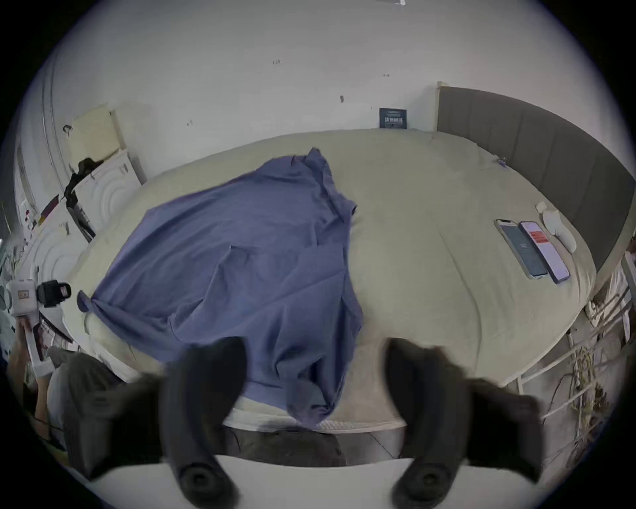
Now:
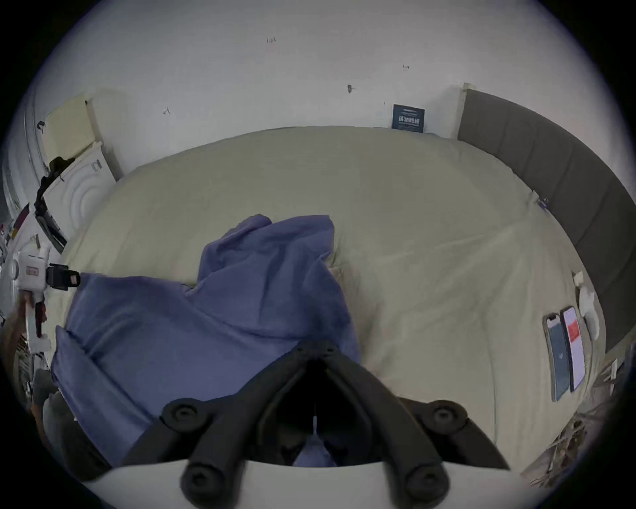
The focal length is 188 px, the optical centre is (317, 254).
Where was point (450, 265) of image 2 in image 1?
[402, 186]
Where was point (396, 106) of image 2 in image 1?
[381, 110]
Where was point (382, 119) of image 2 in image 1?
[370, 122]
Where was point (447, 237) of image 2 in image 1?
[402, 176]
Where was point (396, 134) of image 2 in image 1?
[382, 131]
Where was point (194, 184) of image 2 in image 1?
[230, 169]
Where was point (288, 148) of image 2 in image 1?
[297, 145]
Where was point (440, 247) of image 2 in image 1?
[396, 179]
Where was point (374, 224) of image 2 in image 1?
[353, 173]
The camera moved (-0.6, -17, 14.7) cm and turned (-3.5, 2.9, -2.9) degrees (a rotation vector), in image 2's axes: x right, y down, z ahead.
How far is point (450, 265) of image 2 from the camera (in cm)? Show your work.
In image 1: (402, 186)
Lens distortion: too large to triangulate
Estimated depth ≈ 20.4 cm
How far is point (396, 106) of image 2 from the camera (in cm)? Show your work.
In image 1: (381, 110)
Lens distortion: too large to triangulate
Estimated depth ≈ 69.1 cm
